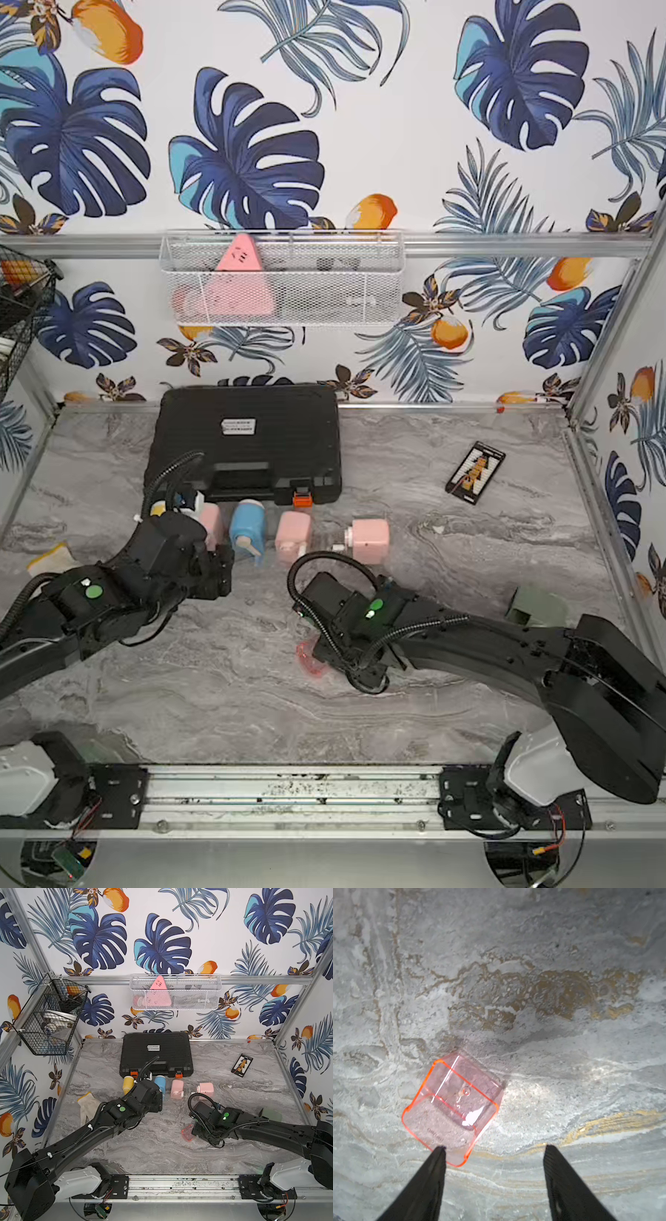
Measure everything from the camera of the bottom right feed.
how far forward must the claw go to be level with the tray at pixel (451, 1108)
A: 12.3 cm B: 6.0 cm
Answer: B
